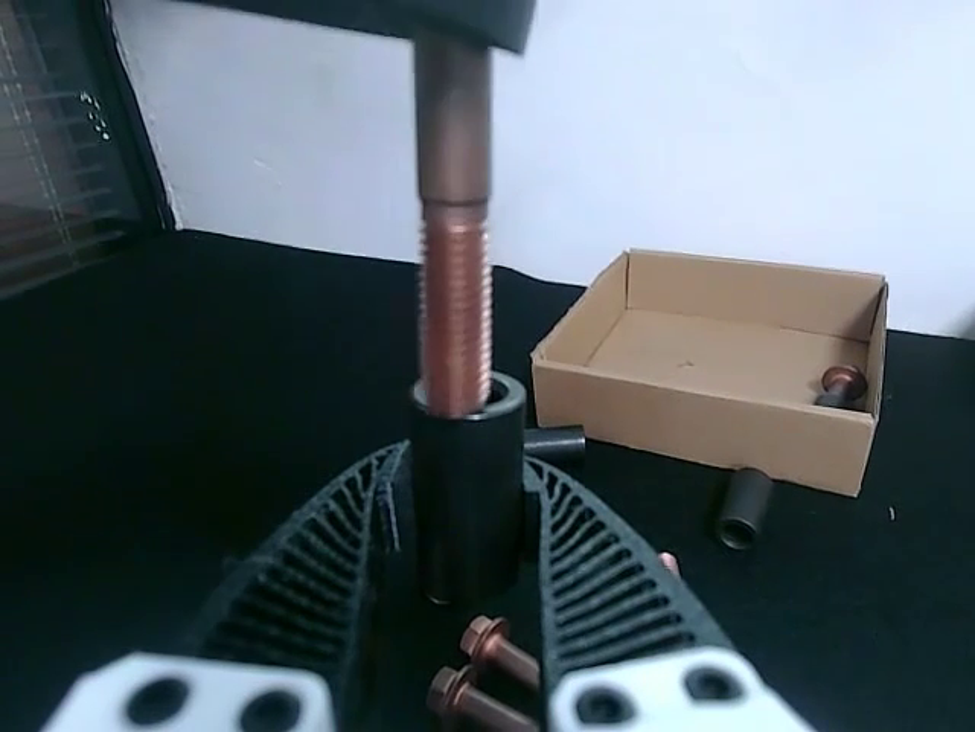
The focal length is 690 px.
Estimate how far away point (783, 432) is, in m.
0.23
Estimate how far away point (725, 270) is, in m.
0.31
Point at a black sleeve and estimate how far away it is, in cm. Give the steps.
Location: (469, 502)
Endpoints: (411, 488), (522, 490)
Apparent span = sqrt((522 - 411)^2 + (490 - 488)^2) = 111 px
Actual span ≈ 1.8 cm
Distance from the camera = focal length * actual span / apparent span = 690 * 1.8 / 111 = 11.2 cm
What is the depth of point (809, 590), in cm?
19.8
